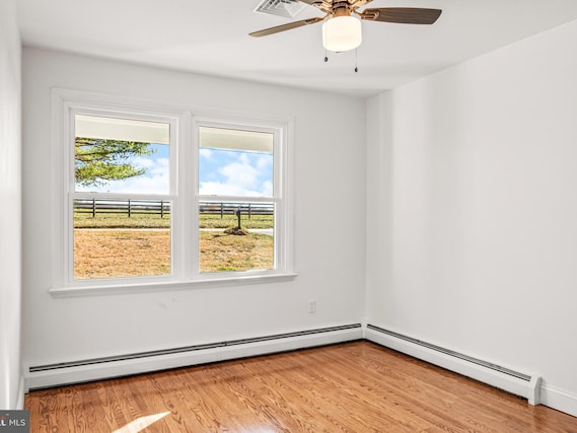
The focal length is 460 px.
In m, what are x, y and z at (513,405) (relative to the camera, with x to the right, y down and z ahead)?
(1.49, 1.25, 3.04)

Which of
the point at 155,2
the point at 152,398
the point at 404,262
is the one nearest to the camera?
the point at 155,2

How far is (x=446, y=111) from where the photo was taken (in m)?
3.81

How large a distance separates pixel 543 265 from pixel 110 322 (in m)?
3.17

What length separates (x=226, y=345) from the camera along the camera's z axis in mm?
3983

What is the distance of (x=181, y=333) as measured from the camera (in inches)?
150

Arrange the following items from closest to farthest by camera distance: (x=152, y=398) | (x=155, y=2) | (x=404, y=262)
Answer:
(x=155, y=2) → (x=152, y=398) → (x=404, y=262)

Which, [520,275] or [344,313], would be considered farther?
[344,313]

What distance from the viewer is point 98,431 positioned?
2.65m

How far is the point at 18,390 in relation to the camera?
279cm

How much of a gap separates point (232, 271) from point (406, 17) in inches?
104

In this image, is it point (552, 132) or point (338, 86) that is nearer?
point (552, 132)

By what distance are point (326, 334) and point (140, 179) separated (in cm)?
226

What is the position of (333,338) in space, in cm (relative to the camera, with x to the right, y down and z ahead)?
(44, 119, 449)

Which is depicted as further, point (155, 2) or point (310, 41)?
point (310, 41)

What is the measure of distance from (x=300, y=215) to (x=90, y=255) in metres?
1.88

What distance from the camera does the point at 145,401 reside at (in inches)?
121

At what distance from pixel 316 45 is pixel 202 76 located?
1.13 meters

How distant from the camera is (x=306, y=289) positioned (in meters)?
4.42

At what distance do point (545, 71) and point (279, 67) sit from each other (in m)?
1.93

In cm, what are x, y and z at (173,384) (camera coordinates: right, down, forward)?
(-85, 125, 338)

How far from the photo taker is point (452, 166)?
3.76 m

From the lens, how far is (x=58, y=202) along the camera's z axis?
3.40 meters
